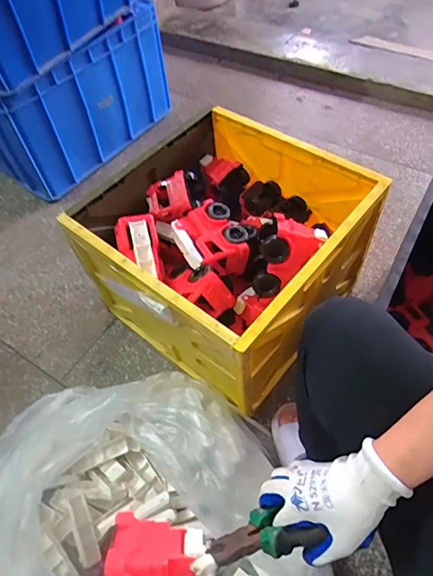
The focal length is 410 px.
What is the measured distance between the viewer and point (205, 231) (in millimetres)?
800

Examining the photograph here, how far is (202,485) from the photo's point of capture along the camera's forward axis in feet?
2.360

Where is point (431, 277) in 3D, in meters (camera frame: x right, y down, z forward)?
(0.472, -0.023, 0.909)

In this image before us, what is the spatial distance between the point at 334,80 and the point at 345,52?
200 mm

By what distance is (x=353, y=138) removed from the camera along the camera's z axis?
137.8 centimetres

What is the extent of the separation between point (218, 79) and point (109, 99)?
46.4 cm

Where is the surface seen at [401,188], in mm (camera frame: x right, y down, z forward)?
(546, -294, 1220)

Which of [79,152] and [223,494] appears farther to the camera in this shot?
[79,152]

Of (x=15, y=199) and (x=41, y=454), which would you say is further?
(x=15, y=199)

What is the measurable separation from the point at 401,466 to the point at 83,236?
584 millimetres

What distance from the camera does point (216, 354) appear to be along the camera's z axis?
2.362ft

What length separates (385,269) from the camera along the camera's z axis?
106.8 cm

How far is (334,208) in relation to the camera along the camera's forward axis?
2.883 feet

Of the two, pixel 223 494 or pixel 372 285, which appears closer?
pixel 223 494

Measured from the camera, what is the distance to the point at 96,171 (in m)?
1.349

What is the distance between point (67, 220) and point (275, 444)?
1.938 ft

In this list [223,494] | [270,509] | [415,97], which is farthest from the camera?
[415,97]

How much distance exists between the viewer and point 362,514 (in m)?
0.389

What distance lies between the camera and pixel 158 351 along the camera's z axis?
963 millimetres

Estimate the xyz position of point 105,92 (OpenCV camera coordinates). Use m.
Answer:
(-0.333, -0.587, 1.238)

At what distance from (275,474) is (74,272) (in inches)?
32.86

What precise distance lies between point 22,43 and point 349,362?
0.963 metres

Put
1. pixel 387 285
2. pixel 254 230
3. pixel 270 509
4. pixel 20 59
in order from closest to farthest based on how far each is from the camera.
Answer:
pixel 270 509
pixel 387 285
pixel 254 230
pixel 20 59
